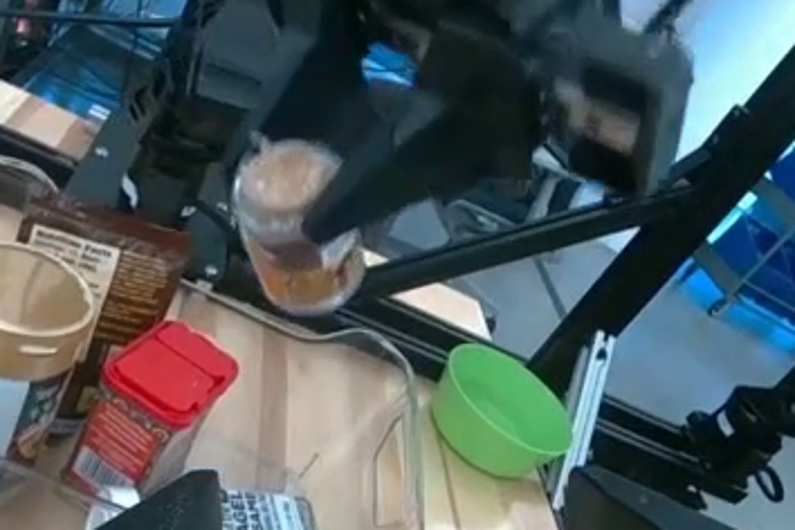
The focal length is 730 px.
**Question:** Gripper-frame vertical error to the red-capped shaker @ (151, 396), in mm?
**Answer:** Down: 65 millimeters.

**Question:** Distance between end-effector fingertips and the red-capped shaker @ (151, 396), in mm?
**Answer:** About 237 millimeters.

